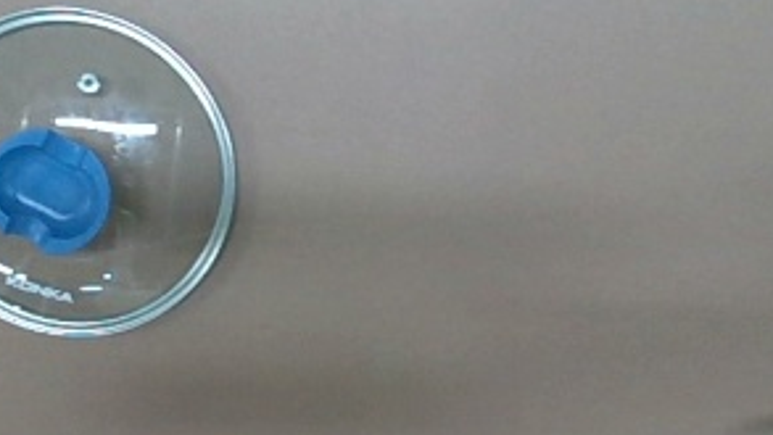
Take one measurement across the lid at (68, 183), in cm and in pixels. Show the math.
Physical size ≈ 16.9 cm
Edge pixels: (68, 9), (68, 333)
Apparent size = 333 - 9 = 324 px
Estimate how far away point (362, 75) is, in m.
0.521
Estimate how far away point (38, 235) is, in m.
0.484
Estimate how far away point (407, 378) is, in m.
0.566
